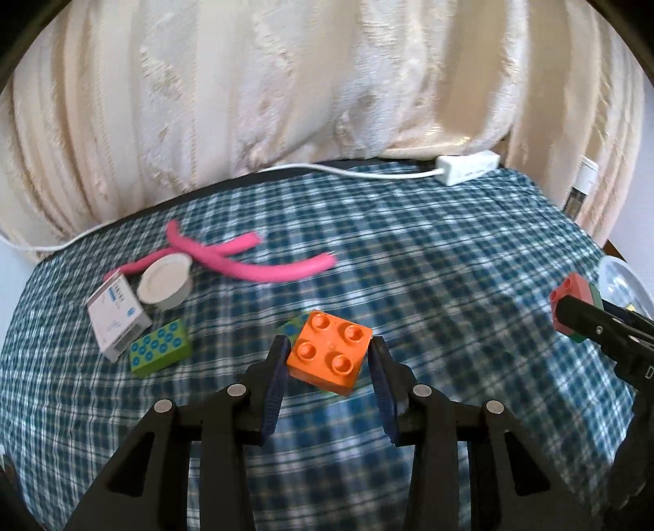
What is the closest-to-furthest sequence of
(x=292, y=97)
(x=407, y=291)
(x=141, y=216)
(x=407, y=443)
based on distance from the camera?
(x=407, y=443) < (x=407, y=291) < (x=292, y=97) < (x=141, y=216)

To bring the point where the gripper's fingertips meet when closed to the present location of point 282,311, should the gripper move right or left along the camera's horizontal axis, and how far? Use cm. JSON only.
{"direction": "left", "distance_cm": 3.8}

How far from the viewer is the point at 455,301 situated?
0.204 metres

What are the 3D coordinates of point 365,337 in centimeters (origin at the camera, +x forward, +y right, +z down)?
(11.1, 1.7, 2.7)

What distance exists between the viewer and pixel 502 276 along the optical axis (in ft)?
0.723

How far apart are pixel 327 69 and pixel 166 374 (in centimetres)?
39.0

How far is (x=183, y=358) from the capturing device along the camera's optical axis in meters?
0.174

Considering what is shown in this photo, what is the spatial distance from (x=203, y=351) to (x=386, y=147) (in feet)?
1.276

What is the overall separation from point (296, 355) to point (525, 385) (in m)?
0.184

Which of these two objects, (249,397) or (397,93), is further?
(397,93)

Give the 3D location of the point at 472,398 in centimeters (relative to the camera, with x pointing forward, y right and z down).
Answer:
(14.4, 10.4, 8.8)

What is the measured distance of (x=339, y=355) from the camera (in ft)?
0.339

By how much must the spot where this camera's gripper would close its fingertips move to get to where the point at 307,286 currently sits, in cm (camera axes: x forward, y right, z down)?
(9.4, -1.8, -2.6)

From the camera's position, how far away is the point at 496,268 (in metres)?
0.228

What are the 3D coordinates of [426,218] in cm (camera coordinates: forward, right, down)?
(29.2, 12.3, -7.2)

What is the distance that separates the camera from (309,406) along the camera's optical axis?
151 mm

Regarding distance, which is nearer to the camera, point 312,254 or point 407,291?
point 407,291

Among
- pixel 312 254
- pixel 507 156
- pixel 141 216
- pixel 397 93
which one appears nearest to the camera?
pixel 312 254

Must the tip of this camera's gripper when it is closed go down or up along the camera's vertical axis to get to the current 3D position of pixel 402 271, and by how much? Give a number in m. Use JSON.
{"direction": "up", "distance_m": 0.040}

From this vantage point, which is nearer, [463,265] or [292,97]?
[463,265]

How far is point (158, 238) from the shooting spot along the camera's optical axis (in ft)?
0.965

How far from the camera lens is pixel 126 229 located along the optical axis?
32.5cm

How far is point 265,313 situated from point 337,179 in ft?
0.830

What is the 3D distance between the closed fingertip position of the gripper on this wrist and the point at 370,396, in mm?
59

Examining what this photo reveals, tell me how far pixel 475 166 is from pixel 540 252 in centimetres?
20.3

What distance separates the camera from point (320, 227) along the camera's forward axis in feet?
0.930

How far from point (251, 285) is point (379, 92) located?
29.7 centimetres
